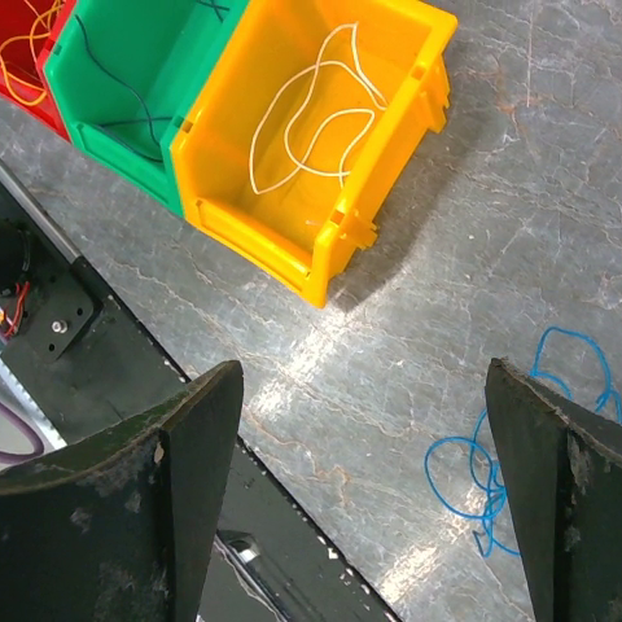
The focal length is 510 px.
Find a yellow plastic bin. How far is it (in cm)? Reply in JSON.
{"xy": [301, 230], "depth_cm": 36.1}
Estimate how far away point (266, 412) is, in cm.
36.8
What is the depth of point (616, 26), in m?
0.316
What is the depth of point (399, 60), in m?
0.333
